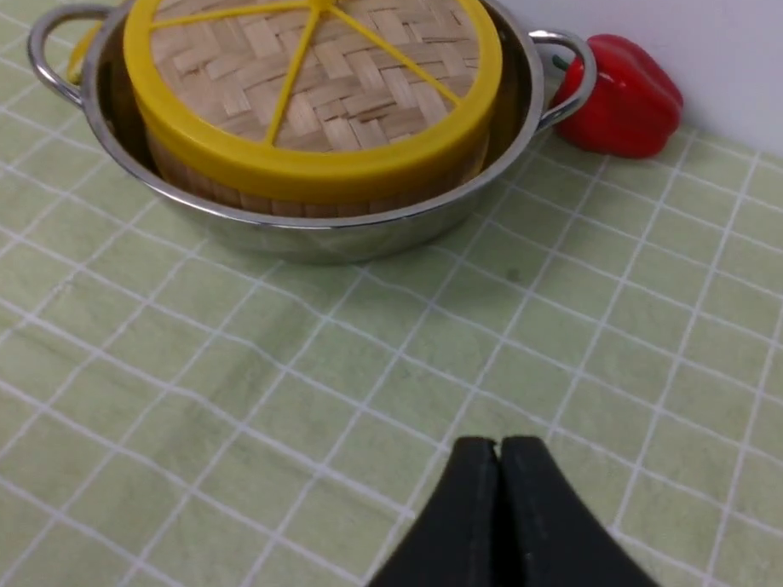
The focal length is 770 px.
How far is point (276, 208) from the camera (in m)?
0.428
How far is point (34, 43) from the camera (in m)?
0.458
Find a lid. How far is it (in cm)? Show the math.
Location: (295, 68)
Endpoints: (135, 88), (497, 88)
Size in the image = 497 - 135 = 362 px
Actual size ~ 20.5 cm
Depth = focal length * actual size / size in the image = 770 * 20.5 / 362 = 43.6 cm
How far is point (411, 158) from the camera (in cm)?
42.6
